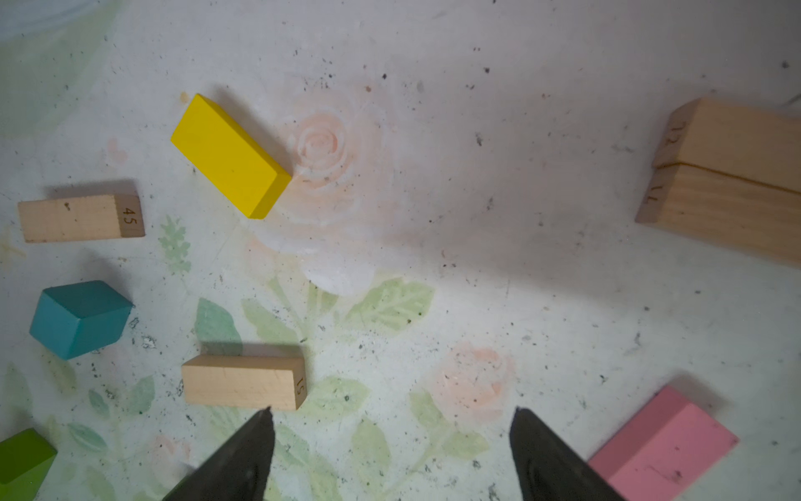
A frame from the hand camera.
[request] Reading across the image the way English is read, which one comes earlier, the yellow block seen at (210, 138) or the pink block seen at (671, 442)?
[reply] The yellow block.
[request] Suppose a toy car drives from the pink block seen at (671, 442) straight to the photo's left side. Does it have to cross the middle of the photo?
[reply] Yes.
[request] Tearing strips off a print of this image starting at its bottom, which of the yellow block seen at (210, 138) or the pink block seen at (671, 442) is torn away first?
[reply] The pink block.
[request] From the camera's view, to sweep the yellow block seen at (210, 138) away from the gripper, do you sweep to the right?
[reply] No.
